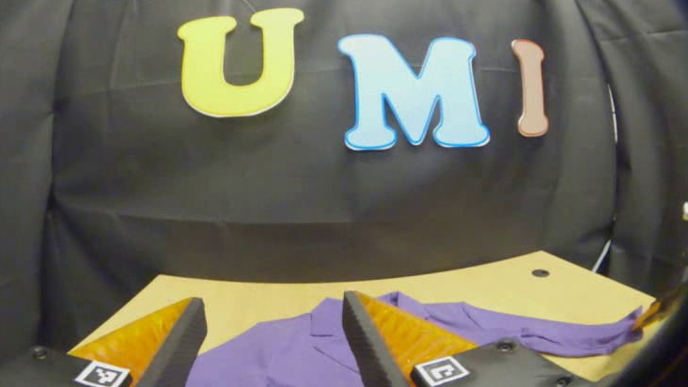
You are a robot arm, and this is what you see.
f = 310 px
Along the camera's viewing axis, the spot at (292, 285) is 31.0 in out.
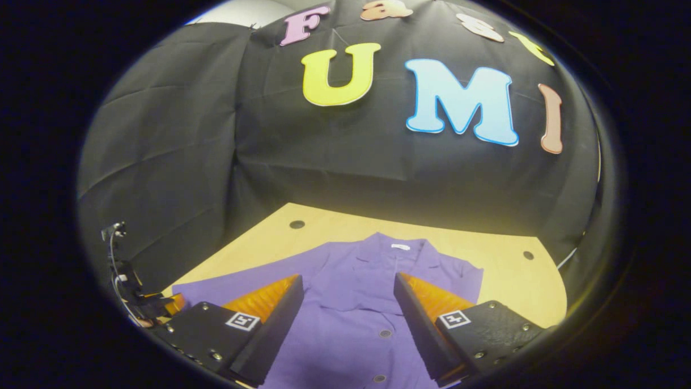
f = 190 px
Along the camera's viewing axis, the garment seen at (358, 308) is 11.5 in out.
